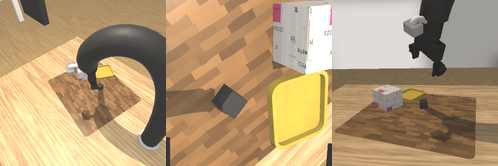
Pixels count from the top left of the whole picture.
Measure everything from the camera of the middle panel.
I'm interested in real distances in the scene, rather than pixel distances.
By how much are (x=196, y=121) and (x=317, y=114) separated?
21.2 cm

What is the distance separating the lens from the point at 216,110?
332 millimetres

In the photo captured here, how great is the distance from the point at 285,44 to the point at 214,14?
9.6 centimetres

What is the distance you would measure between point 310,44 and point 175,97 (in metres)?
0.17

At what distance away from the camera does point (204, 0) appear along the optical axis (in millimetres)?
277

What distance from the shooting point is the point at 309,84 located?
1.295ft

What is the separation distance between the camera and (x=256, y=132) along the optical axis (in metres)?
0.38

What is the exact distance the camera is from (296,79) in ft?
1.20

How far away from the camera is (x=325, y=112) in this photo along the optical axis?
0.42 metres

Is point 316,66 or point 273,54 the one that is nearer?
point 316,66

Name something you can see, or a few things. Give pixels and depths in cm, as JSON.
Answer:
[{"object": "box", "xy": [317, 34], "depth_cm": 28.0}, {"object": "cube", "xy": [229, 101], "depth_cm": 30.3}, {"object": "tray", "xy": [297, 108], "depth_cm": 39.9}]

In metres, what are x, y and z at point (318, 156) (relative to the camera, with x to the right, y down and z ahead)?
(0.129, 0.136, 0.472)

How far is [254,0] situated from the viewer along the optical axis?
306 mm

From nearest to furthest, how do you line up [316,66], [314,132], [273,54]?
[316,66], [273,54], [314,132]

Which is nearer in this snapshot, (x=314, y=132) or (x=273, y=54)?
(x=273, y=54)

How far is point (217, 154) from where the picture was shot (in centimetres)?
35.7

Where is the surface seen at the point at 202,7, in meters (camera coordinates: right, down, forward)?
(-0.053, -0.086, 0.279)

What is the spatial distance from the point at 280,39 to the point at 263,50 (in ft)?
0.10
